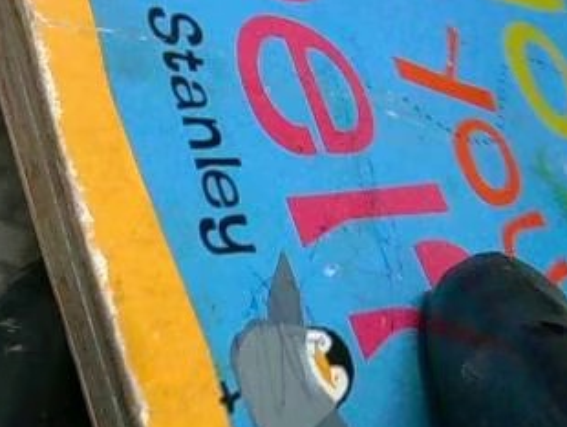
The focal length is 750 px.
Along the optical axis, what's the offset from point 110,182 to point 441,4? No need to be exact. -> ~3 in
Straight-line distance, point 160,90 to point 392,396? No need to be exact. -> ~2 in
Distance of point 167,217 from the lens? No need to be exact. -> ~3 in
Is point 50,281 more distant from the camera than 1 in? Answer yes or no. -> yes
